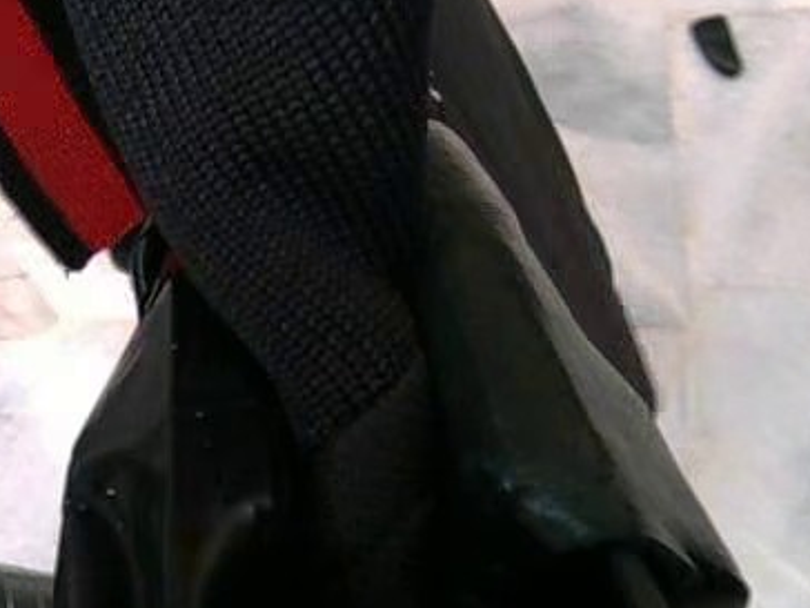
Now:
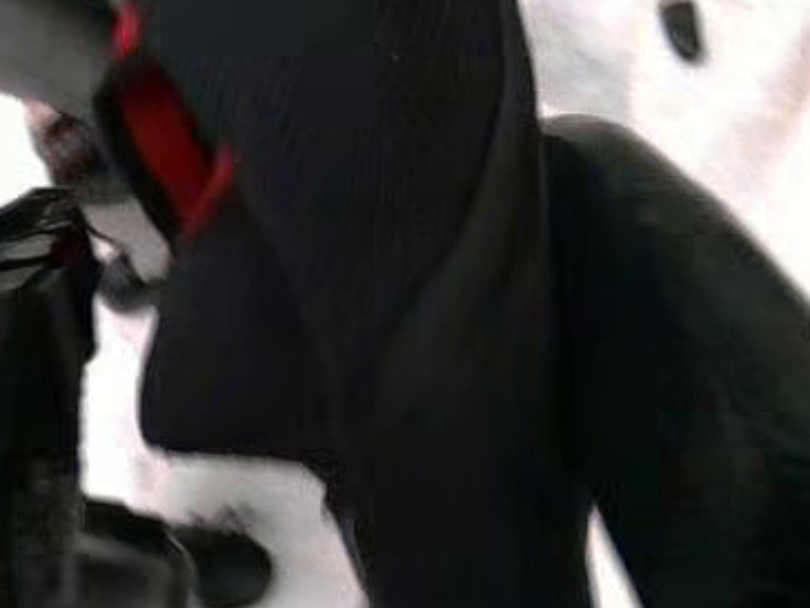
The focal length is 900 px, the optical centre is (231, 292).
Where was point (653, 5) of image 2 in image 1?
[684, 26]
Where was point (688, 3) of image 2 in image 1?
[720, 19]
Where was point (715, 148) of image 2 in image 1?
[768, 157]
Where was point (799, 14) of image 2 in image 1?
out of view
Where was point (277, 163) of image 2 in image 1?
moved
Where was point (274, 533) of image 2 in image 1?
hidden
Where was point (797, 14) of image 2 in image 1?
out of view
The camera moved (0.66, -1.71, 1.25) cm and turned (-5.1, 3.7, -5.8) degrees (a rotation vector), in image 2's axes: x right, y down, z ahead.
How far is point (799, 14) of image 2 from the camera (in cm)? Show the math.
Same point in image 1: out of view, so can't triangulate
Depth ≈ 81.6 cm
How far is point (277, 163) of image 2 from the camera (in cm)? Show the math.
Same point in image 1: it moved, so can't triangulate
Depth ≈ 6.8 cm
